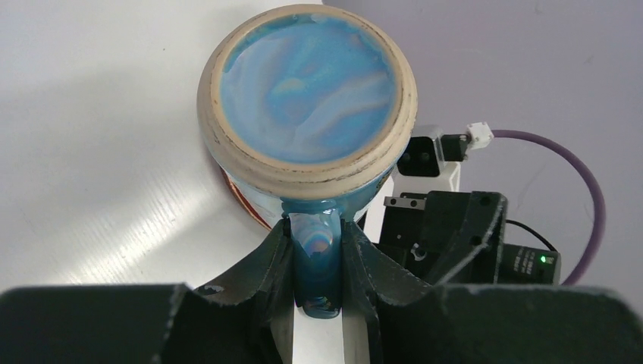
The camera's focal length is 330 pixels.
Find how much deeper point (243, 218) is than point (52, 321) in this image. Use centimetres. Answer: 41.0 cm
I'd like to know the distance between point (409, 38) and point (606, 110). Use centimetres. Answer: 30.9 cm
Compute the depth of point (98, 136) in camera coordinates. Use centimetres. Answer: 33.3 cm
